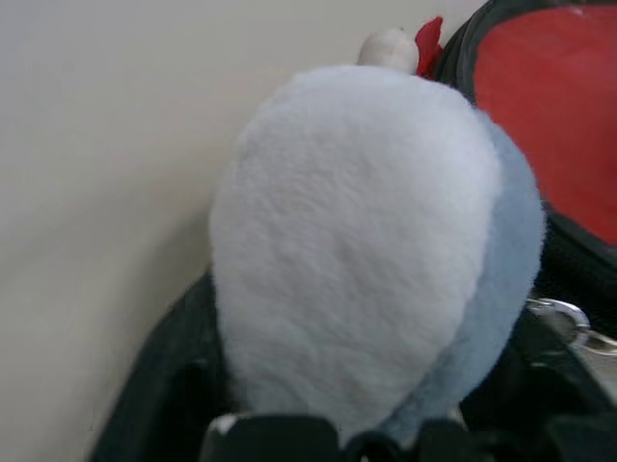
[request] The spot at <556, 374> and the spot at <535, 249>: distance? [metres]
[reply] approx. 0.021 m
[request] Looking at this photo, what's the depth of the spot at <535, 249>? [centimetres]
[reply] approx. 6.5 cm
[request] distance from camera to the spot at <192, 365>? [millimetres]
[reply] approx. 61 mm
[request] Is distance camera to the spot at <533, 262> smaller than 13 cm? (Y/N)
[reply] Y
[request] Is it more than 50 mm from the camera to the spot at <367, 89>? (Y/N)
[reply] Y
